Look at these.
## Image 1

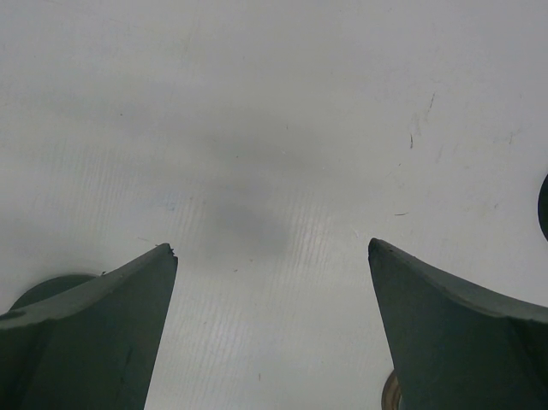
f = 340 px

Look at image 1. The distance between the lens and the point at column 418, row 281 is four inches.
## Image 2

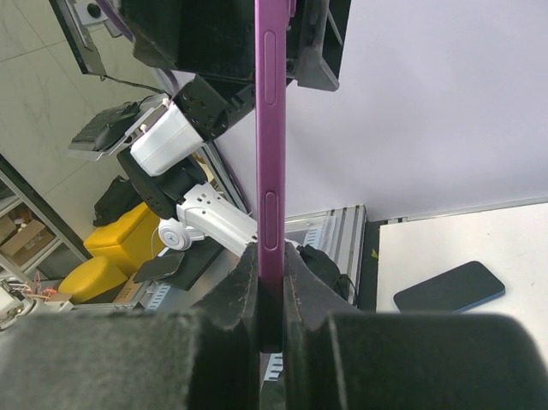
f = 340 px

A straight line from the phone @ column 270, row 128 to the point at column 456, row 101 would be twenty-four inches long.
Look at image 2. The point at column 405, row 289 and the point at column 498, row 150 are thirteen inches apart.
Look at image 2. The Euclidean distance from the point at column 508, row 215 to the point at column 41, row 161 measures one hundred one inches.
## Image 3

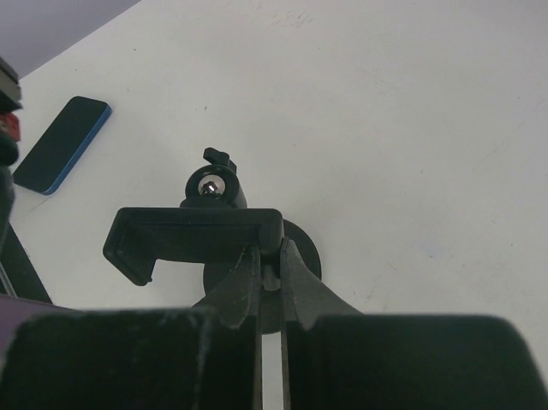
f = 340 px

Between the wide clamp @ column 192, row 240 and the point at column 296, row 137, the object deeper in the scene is the point at column 296, row 137.
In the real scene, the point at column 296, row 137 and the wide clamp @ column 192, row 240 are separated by ten inches, point to point.
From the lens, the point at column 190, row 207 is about six inches away.
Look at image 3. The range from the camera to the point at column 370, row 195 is thirteen inches.
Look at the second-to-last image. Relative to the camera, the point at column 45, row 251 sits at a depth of ninety-two inches.
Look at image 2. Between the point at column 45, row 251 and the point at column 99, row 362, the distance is one hundred eleven inches.
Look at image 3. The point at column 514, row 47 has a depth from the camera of sixteen inches.
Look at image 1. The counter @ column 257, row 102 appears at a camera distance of twelve inches.
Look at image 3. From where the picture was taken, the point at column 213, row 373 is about two inches away.
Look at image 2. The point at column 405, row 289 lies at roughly twenty-one inches from the camera.
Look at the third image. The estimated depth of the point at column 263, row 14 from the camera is twenty inches.
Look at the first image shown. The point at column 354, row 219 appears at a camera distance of twelve inches.
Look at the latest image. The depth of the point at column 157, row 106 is eighteen inches.
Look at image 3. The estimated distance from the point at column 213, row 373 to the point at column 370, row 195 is thirteen inches.
